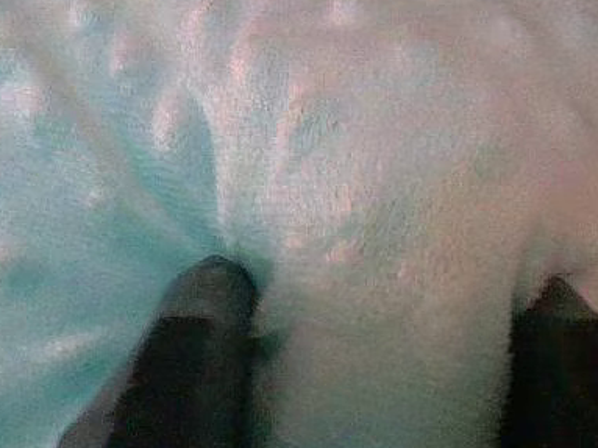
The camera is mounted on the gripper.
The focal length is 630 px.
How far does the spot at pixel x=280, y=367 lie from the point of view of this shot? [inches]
3.1 in
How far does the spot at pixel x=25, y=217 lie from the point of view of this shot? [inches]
4.0 in
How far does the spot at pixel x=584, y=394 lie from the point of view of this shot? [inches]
2.5 in
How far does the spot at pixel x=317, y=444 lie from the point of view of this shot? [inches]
3.0 in
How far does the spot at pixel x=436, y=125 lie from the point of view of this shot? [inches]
3.1 in
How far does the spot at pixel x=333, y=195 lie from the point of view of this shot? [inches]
3.1 in
